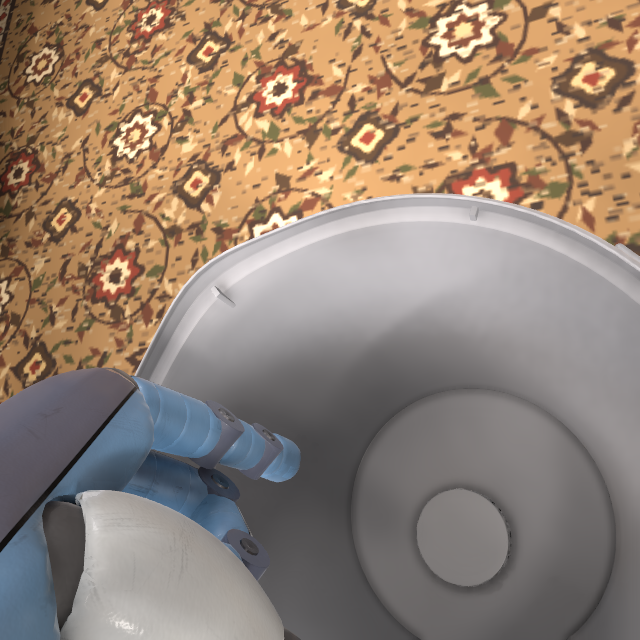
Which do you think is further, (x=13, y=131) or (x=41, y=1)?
(x=41, y=1)

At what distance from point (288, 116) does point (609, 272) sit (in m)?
0.441

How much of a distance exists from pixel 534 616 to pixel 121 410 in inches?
13.34

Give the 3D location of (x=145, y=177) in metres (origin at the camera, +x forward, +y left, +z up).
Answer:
(0.621, 0.194, 0.158)

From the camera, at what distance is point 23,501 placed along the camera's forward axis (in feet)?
0.227

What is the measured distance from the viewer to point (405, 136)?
1.640ft

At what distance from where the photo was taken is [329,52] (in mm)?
570

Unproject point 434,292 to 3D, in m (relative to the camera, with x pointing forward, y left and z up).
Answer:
(0.279, -0.057, 0.014)

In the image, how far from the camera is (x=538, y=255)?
210 millimetres

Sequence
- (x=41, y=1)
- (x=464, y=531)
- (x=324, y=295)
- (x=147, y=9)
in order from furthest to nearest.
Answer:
(x=41, y=1), (x=147, y=9), (x=464, y=531), (x=324, y=295)

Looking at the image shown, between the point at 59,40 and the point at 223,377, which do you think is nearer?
the point at 223,377

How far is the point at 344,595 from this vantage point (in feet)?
1.162

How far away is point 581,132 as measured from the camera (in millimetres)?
435

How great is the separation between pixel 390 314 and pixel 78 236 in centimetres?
46.5

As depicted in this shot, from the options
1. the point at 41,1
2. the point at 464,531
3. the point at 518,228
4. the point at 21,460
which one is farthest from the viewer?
the point at 41,1

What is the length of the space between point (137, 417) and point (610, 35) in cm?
50.5

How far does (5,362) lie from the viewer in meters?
0.616

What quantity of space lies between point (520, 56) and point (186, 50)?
390mm

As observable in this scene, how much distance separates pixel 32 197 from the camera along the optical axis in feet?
2.273

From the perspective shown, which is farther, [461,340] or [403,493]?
[403,493]

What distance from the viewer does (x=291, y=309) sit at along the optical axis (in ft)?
0.908

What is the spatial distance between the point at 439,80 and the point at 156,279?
0.330m

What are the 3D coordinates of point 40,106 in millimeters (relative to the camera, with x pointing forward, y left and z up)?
(750, 375, 287)
